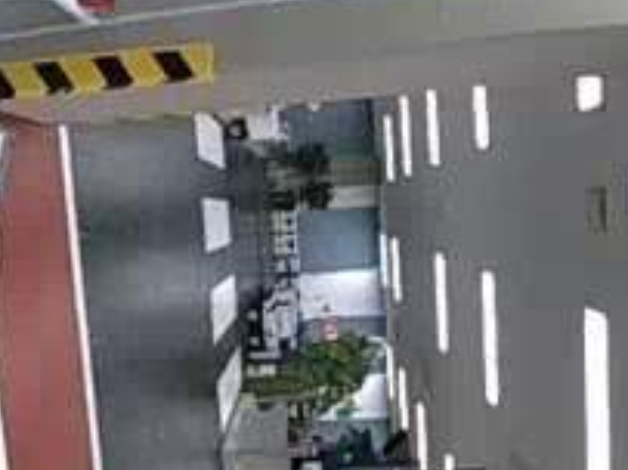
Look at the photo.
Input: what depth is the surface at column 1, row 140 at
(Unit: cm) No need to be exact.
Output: 197 cm, roughly.
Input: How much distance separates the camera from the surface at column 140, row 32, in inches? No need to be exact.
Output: Maybe 79 in.
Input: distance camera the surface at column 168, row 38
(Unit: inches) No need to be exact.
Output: The surface at column 168, row 38 sits about 80 in away.
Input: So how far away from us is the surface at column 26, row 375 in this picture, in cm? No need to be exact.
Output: 233 cm, roughly.
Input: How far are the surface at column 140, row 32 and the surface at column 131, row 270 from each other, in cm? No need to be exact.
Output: Approximately 214 cm.
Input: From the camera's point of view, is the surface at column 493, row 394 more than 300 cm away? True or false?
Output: true
